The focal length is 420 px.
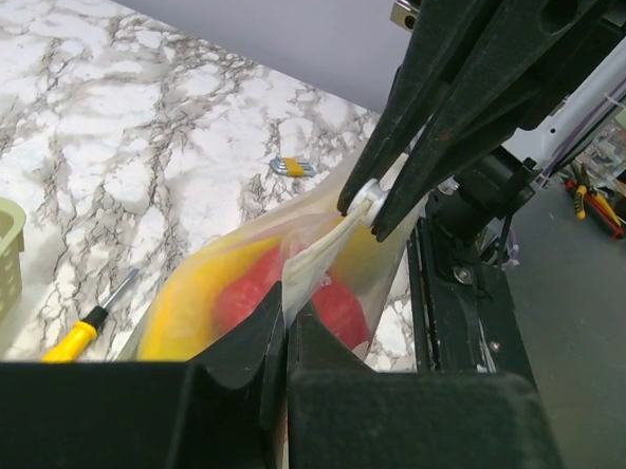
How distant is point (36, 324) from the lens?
0.992 feet

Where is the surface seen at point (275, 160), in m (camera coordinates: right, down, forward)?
(-0.050, -0.098, 0.549)

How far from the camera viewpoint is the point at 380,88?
0.77 meters

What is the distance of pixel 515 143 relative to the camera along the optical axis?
18.40 inches

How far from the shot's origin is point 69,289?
1.081 feet

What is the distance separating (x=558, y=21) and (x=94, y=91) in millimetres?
534

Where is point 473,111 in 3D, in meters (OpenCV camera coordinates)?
(0.047, -0.036, 0.122)

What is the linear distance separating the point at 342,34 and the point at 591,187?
58.4 cm

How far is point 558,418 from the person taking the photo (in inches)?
17.08

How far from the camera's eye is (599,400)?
1.560 feet

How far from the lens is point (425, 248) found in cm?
53.9

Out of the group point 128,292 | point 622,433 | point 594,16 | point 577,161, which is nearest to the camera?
point 594,16

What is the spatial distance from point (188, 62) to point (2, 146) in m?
0.32

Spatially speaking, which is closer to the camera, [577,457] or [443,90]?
[443,90]

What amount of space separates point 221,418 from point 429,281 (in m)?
0.48

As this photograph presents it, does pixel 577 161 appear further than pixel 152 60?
Yes

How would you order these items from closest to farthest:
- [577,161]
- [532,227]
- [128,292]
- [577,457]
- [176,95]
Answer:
1. [128,292]
2. [577,457]
3. [176,95]
4. [532,227]
5. [577,161]

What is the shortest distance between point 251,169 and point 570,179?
69.6 centimetres

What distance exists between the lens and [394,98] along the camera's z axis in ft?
0.43

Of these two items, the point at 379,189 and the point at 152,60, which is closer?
the point at 379,189

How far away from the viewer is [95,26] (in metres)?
0.60

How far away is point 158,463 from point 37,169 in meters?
0.46

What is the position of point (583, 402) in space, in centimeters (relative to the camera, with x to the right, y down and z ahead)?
(30.6, 19.1, 46.3)
